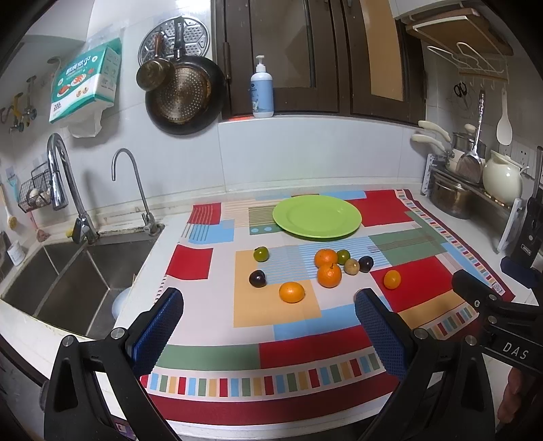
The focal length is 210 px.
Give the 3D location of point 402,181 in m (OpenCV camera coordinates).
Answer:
(0.470, -0.173, 0.613)

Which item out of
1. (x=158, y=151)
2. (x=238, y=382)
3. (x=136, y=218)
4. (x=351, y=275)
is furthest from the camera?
(x=136, y=218)

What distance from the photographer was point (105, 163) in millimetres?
487

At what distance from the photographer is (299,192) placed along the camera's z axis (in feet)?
1.959

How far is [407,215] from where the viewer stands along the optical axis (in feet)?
1.643

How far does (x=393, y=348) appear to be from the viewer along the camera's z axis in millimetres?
62

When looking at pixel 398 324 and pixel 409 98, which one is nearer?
pixel 398 324

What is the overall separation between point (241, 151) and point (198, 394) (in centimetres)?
54.1

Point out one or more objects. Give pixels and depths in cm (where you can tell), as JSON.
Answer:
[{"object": "colourful cloth", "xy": [390, 207], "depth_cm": 54.3}, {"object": "steel sink", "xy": [64, 275]}, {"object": "green plate", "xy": [316, 216], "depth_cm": 50.9}]

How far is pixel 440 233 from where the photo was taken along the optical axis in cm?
41.5

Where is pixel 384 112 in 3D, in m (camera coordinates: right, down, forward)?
(0.395, -0.404, 0.549)

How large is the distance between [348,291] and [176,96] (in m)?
0.560

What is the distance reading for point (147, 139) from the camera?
47.8 cm

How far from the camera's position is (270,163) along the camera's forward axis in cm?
56.3

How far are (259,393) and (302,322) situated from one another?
116 mm

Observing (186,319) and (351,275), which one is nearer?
(186,319)

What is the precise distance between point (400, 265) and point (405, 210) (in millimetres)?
275

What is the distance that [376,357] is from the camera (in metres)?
0.202
